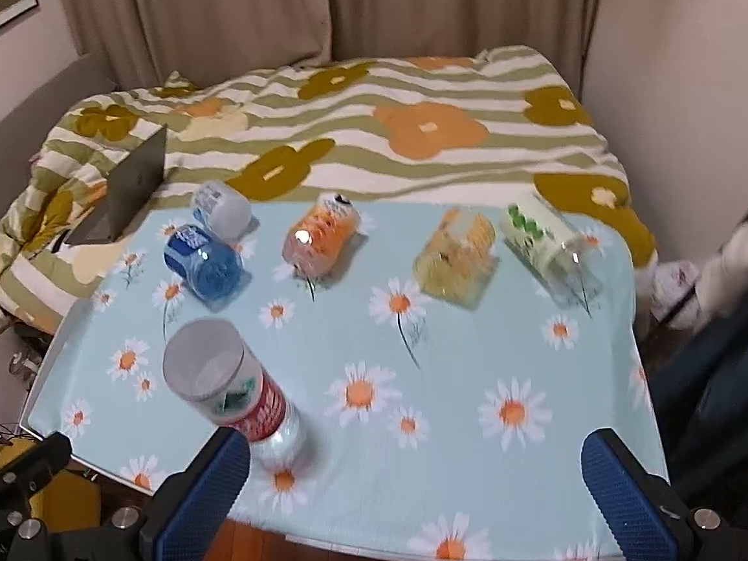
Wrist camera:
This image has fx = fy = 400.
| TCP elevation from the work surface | 19.3 centimetres |
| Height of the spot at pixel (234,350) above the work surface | 12.2 centimetres |
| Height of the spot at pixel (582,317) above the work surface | 0.0 centimetres |
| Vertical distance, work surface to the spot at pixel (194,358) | 12.2 centimetres |
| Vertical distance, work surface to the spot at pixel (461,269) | 4.8 centimetres |
